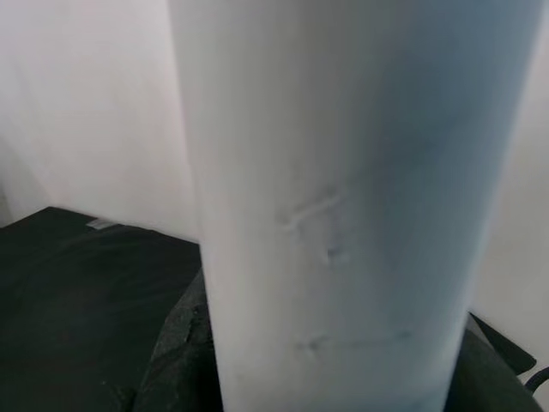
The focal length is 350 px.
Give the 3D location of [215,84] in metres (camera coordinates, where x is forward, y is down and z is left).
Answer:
(0.049, -0.017, 0.008)

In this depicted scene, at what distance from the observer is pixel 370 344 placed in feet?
0.19

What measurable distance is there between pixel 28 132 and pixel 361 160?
3.033 feet

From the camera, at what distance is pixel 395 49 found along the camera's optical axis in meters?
0.04

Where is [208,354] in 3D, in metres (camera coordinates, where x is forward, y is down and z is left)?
(0.064, 0.028, 0.012)

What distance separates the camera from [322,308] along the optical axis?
56 mm

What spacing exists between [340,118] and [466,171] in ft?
0.07

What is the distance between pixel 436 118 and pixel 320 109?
16 mm

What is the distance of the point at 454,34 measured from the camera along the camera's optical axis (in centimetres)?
4.2

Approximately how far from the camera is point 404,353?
60mm

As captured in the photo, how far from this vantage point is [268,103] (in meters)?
0.05

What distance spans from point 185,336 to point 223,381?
0.01 metres

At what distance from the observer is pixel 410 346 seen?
2.37 inches

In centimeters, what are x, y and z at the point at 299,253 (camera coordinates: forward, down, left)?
(5.3, 0.7, -0.4)

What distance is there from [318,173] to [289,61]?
1.5 centimetres

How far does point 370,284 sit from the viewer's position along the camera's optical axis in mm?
54

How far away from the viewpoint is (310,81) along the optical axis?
45mm

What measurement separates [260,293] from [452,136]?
3.7 centimetres
